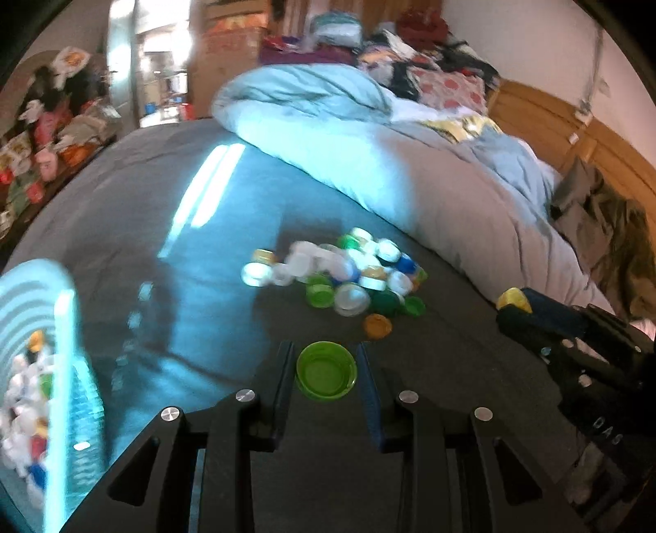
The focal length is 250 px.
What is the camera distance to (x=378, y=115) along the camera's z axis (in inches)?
30.62

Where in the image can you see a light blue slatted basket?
(62, 328)

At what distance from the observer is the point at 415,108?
0.739 m

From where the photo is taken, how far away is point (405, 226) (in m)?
0.422

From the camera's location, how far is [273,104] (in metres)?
0.683

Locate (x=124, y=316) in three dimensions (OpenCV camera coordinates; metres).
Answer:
(-0.248, 0.041, 0.239)

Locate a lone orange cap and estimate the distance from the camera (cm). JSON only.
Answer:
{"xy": [377, 326], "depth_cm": 28.6}

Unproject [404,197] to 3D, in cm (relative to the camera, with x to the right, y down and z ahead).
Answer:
(14.0, -15.0, 40.6)

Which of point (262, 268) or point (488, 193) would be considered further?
point (488, 193)

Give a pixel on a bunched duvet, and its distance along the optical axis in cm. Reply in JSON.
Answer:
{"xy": [410, 172], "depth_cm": 41.2}

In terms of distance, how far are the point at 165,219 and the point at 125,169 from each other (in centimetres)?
38.7

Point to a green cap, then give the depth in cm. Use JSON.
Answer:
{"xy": [326, 375], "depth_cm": 11.4}

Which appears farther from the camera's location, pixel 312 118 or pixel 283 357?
pixel 312 118

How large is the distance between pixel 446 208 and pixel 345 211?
0.611ft

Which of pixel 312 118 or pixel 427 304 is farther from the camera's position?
pixel 312 118

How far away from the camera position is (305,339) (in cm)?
27.2

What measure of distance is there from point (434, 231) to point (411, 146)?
1.058ft

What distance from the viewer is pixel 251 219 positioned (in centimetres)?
40.3

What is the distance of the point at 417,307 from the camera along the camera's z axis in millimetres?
318

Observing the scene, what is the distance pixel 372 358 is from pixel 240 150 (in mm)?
692

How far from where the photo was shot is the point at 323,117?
2.259 ft
